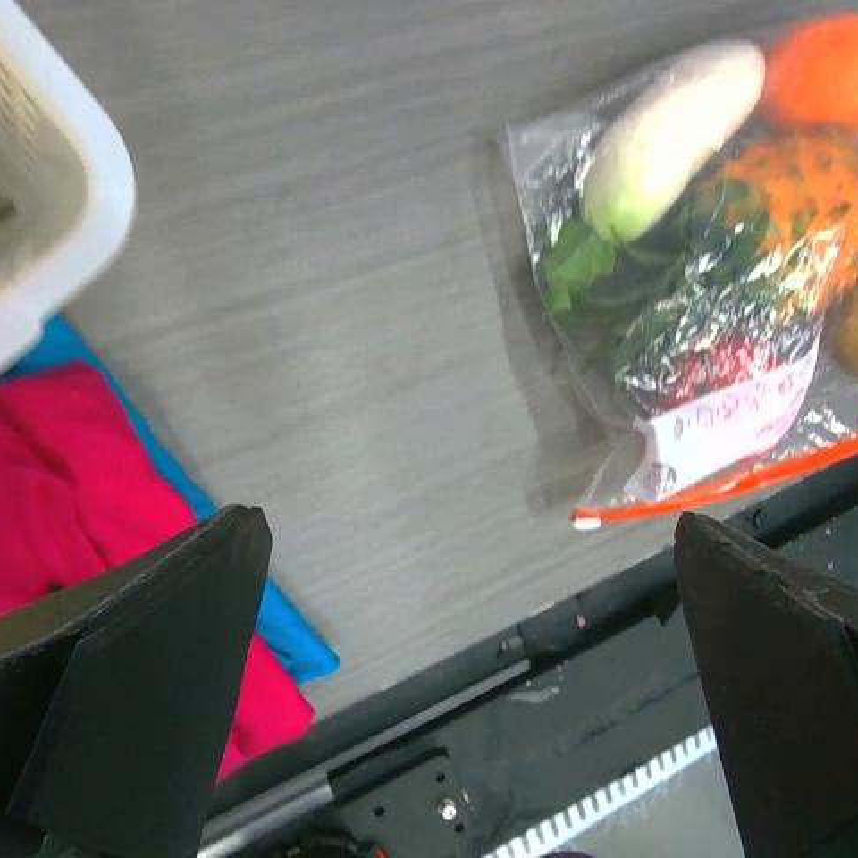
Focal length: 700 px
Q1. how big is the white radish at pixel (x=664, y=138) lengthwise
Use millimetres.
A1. 126 mm

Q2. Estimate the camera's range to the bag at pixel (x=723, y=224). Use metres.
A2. 0.360 m

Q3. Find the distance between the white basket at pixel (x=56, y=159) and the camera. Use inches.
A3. 9.3 in

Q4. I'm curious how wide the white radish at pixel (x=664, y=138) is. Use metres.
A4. 0.048 m

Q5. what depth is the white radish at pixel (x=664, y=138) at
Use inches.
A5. 13.9 in

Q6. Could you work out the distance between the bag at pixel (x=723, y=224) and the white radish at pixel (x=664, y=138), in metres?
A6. 0.053 m

